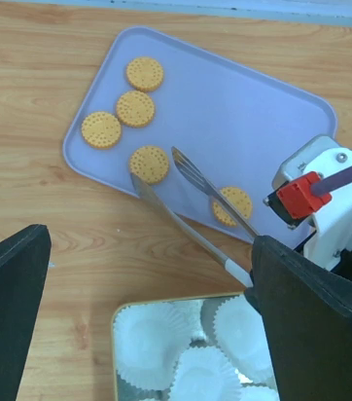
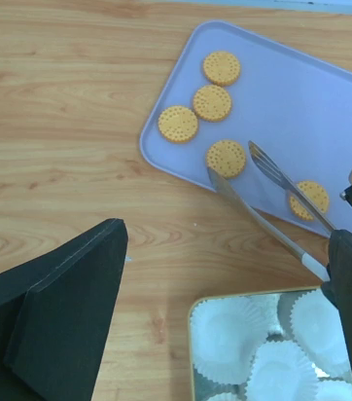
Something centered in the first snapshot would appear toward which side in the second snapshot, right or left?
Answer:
right
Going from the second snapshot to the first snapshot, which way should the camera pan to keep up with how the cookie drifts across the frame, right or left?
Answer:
left
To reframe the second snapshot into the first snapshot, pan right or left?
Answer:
right
